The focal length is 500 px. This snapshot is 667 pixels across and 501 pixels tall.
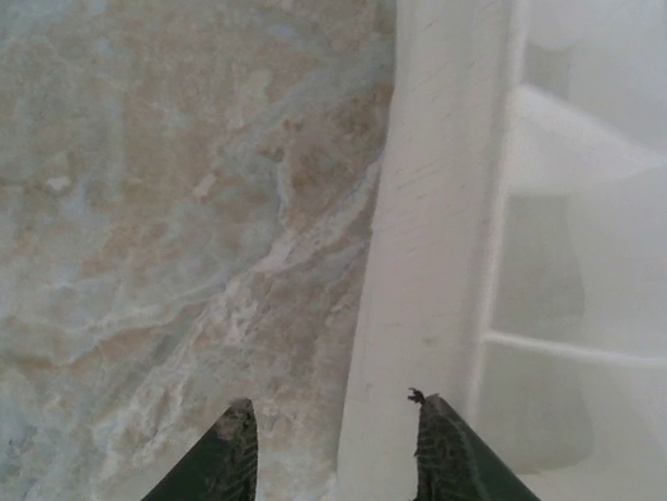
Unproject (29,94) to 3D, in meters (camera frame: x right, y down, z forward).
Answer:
(-0.116, -0.060, 0.189)

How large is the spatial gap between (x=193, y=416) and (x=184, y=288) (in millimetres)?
49

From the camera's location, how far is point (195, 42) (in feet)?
0.665

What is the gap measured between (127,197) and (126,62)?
2.15 inches

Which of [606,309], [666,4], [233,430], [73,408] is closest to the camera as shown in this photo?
[233,430]

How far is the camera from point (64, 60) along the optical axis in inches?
7.58

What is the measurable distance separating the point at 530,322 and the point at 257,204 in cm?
11.9

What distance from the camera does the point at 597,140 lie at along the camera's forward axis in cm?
22.4

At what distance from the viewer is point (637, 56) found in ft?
0.768

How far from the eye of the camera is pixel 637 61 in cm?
23.4

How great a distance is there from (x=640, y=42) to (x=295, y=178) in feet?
0.585

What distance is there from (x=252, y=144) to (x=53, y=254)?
3.39 inches

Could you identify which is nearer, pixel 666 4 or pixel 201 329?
pixel 201 329

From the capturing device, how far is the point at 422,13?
194mm

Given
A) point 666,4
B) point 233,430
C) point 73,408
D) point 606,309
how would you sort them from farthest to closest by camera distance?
1. point 666,4
2. point 606,309
3. point 73,408
4. point 233,430

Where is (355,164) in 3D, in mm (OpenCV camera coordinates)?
(9, -36, 210)

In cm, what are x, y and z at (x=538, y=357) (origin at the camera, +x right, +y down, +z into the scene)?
(8.1, 4.2, 19.5)

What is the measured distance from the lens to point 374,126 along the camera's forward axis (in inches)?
8.39

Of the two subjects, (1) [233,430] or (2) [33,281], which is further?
(2) [33,281]

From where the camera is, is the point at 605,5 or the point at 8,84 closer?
the point at 8,84

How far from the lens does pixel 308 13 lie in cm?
21.3

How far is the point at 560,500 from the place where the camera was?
194 mm

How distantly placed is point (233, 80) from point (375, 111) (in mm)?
61
